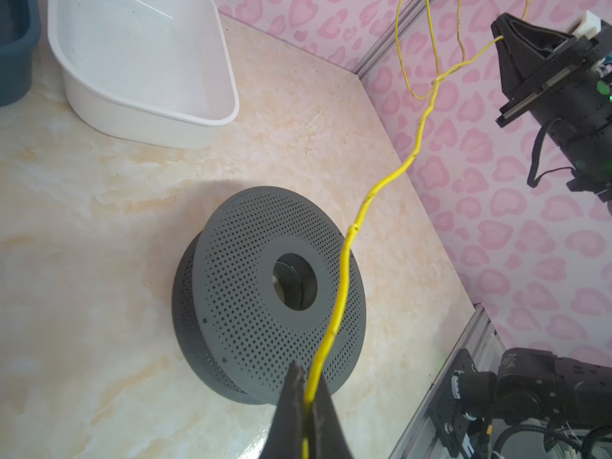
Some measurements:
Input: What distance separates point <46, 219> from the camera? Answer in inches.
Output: 8.1 in
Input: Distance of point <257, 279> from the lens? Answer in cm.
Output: 22.7 cm
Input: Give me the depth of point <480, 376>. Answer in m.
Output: 0.420 m
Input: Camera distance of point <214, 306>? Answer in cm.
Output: 19.5 cm
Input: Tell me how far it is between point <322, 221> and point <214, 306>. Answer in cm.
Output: 16.1 cm
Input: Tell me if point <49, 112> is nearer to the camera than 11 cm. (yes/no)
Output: no
